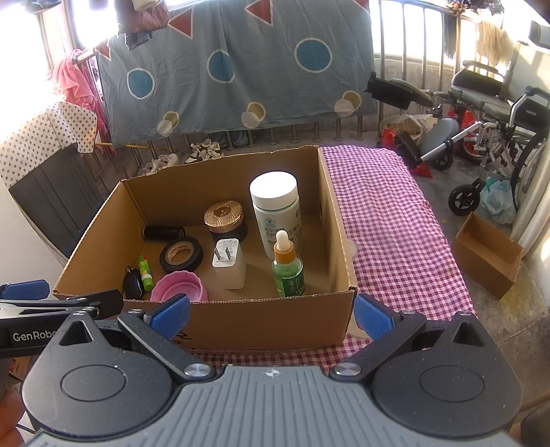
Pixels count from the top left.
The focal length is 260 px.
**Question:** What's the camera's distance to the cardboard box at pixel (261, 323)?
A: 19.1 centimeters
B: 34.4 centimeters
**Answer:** A

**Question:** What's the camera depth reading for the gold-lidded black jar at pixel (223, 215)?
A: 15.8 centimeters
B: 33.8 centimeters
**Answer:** B

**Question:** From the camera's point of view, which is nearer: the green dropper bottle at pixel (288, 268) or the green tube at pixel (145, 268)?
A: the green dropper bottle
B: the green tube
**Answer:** A

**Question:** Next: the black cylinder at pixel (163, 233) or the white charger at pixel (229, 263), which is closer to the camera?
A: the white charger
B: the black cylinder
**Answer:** A

